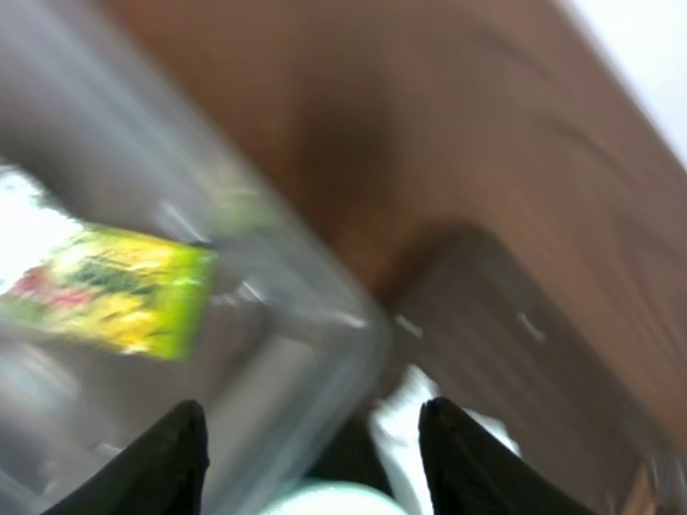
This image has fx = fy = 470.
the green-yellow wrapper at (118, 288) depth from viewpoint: 0.23 m
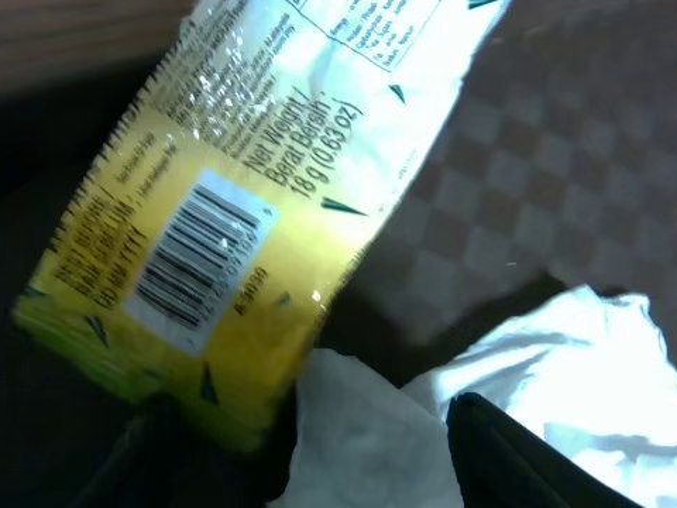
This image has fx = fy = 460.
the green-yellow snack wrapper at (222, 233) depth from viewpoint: 0.08 m
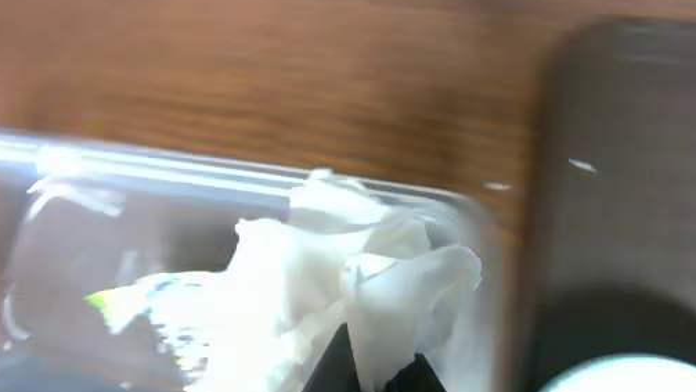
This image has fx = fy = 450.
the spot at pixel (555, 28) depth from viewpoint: 0.26 m
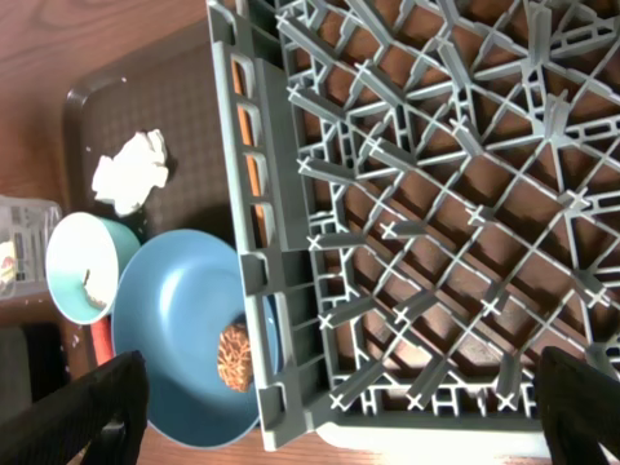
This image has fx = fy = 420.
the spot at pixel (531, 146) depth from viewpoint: 0.29 m
